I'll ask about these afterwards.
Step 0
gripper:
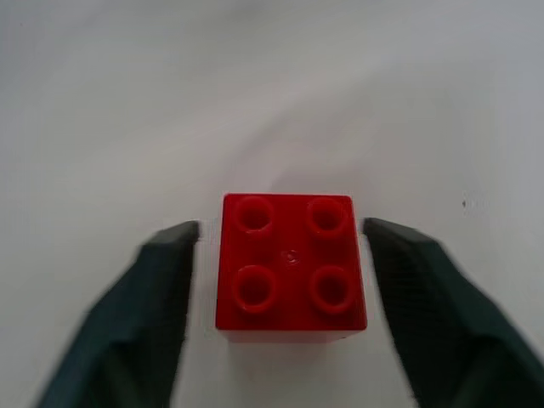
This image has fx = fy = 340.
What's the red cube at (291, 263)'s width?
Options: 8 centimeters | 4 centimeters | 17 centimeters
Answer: 4 centimeters
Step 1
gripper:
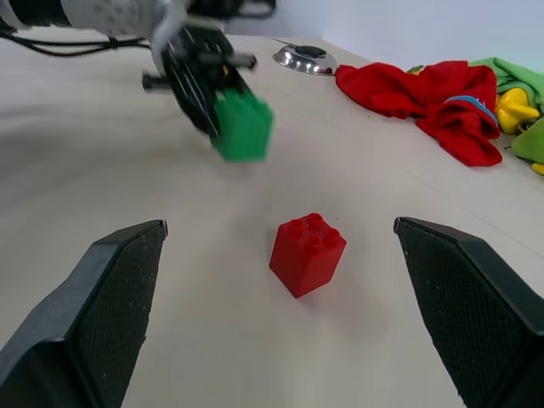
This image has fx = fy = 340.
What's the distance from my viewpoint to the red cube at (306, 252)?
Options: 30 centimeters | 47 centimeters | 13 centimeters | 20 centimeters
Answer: 20 centimeters
